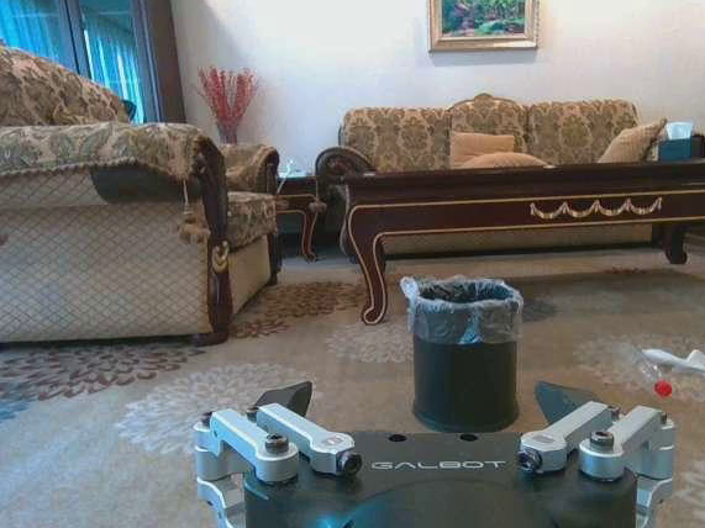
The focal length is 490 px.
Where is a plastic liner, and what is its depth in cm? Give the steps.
Location: (459, 310)
Endpoints: (409, 310), (521, 310)
Size in pixels = 521 − 409 = 112 px
Real size ≈ 21.8 cm
Distance = focal length × real size ÷ size in pixels = 490 × 21.8 ÷ 112 = 95.4 cm
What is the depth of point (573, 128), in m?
3.36
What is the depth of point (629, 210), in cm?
165.9
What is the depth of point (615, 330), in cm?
153.1
